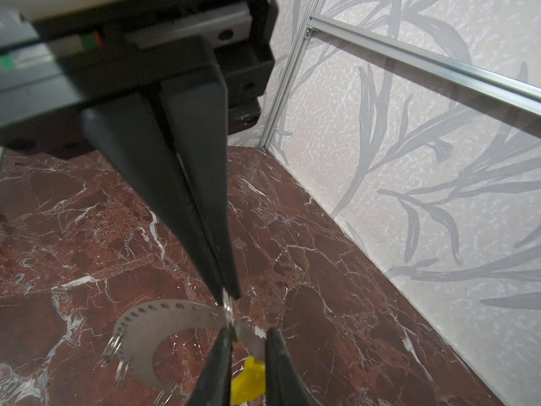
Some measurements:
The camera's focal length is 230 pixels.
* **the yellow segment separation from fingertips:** 17 mm.
